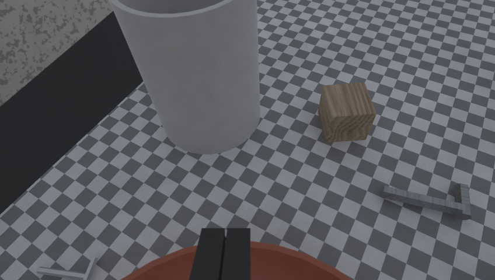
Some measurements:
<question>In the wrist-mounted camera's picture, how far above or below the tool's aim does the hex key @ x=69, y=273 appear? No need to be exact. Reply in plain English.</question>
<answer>In the tool frame, the up-or-down offset from the tool line to the hex key @ x=69, y=273 is 5 centimeters down.</answer>
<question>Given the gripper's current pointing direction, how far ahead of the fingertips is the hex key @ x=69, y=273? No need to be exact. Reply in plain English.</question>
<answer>To be level with the hex key @ x=69, y=273, the gripper must still advance 4 centimeters.</answer>
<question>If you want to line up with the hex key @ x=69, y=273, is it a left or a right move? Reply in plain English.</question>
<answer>To center on the hex key @ x=69, y=273, the arm must translate left.</answer>
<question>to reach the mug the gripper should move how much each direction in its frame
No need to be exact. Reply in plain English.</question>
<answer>Along the gripper's own axes, the mug is offset from the fingertips by 2 centimeters left, 7 centimeters up and 6 centimeters forward.</answer>
